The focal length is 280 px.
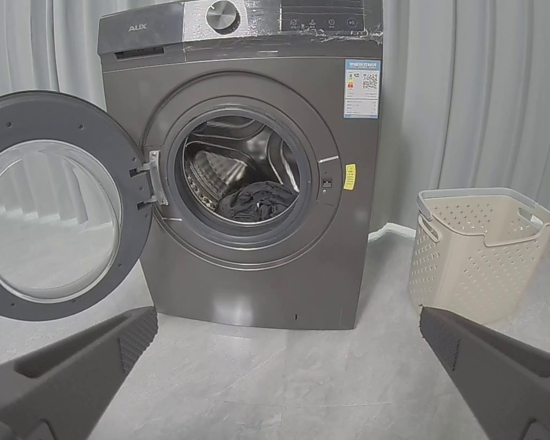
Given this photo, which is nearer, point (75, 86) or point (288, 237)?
point (288, 237)

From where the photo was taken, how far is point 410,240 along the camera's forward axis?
3.857 feet

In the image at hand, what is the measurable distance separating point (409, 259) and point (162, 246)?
89.1 centimetres

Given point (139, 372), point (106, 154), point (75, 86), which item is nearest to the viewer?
point (106, 154)

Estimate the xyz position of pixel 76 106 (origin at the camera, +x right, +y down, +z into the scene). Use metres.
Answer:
(-0.360, -0.189, 0.418)

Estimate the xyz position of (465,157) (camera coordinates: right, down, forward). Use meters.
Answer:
(0.812, -0.238, 1.035)

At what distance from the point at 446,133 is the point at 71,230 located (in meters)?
1.83

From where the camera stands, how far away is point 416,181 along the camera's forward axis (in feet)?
3.70

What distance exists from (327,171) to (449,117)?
2.610 feet

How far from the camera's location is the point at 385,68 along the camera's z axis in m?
0.89

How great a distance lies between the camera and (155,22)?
0.44 metres

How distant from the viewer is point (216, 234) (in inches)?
26.59

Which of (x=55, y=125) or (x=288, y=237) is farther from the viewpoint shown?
(x=288, y=237)

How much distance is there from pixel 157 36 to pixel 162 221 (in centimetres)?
42.3

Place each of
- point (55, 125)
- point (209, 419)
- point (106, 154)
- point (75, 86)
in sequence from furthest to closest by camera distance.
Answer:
point (75, 86)
point (209, 419)
point (106, 154)
point (55, 125)

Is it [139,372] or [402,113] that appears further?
[402,113]

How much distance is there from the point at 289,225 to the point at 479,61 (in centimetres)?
100.2

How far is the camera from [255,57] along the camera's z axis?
45.9 cm

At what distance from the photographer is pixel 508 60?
80.6 centimetres

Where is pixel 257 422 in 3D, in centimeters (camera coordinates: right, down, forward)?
(-4.0, 45.9, 57.8)

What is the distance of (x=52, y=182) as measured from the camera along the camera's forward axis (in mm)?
1224

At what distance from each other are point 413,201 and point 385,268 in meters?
0.36

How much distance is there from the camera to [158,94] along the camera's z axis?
1.692 ft
